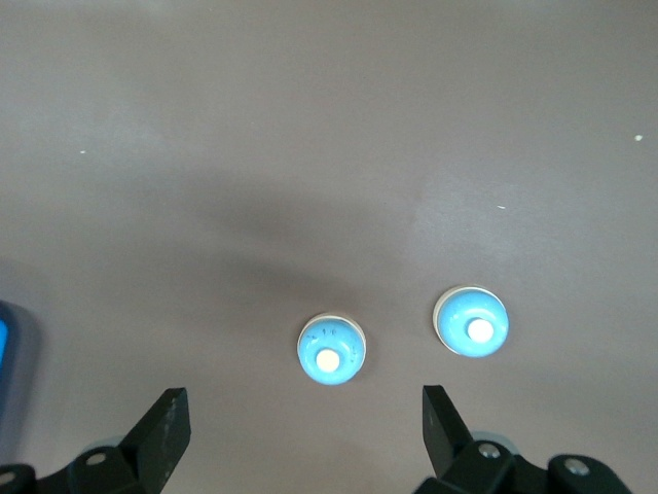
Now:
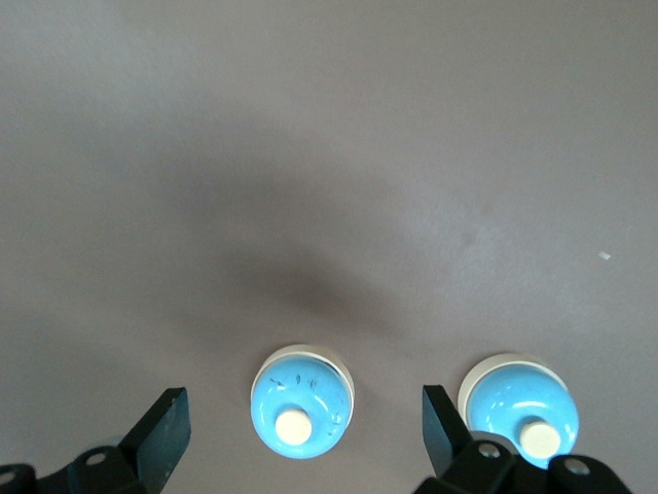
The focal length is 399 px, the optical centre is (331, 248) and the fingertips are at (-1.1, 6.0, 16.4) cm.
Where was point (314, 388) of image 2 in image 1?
[335, 334]
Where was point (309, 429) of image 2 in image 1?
[338, 360]
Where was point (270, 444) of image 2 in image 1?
[315, 376]
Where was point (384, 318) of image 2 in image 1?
[371, 283]
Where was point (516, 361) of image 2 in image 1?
[462, 288]
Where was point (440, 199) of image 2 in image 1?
[387, 198]
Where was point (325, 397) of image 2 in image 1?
[343, 339]
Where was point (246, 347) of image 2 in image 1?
[287, 324]
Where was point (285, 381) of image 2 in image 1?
[316, 334]
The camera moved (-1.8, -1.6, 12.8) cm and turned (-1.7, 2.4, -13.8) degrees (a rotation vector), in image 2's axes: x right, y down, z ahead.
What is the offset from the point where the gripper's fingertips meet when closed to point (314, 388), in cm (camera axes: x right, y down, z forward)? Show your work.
Same point in image 1: (335, 334)
Lens distortion: small
With the camera's turn undone = (335, 334) rotated by (1.7, -2.4, 13.8) degrees = (299, 318)
Parallax in y = 318 − 388 = -70 px
Pixels from centre = 318 − 248 = 70 px
Depth = (focal length × move down − pixels from centre × move ahead) ÷ parallax = (399 × (-1.6) − 70 × 12.8) ÷ (-70) = (-638.4 − 896) ÷ (-70) = -1534.4 ÷ (-70) = 21.9 cm
Right of the camera = (x − centre x) × depth ÷ focal length = (314 − 331) × 21.9 ÷ 399 = -0.9 cm
Down from the camera = (y − centre y) × depth ÷ focal length = (388 − 248) × 21.9 ÷ 399 = 7.7 cm
From the fingertips = (right, down, depth) − fingertips = (-0.9, 7.7, 21.9) − (-1.1, 6.0, 16.4) = (0.2, 1.7, 5.5) cm
Between the fingers? no
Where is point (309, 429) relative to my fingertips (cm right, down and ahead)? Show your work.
Same point in image 1: (338, 360)
Lens distortion: small
With the camera's turn undone = (338, 360) rotated by (1.7, -2.4, 13.8) degrees = (296, 344)
Parallax in y = 344 − 429 = -85 px
Pixels from centre = 344 − 248 = 96 px
Depth = (focal length × move down − pixels from centre × move ahead) ÷ parallax = (399 × (-1.6) − 96 × 12.8) ÷ (-85) = (-638.4 − 1228.8) ÷ (-85) = -1867.2 ÷ (-85) = 22.0 cm
Right of the camera = (x − centre x) × depth ÷ focal length = (309 − 331) × 22.0 ÷ 399 = -1.2 cm
Down from the camera = (y − centre y) × depth ÷ focal length = (429 − 248) × 22.0 ÷ 399 = 10.0 cm
From the fingertips = (right, down, depth) − fingertips = (-1.2, 10.0, 22.0) − (-1.1, 6.0, 16.4) = (-0.1, 4.0, 5.6) cm
Between the fingers? no
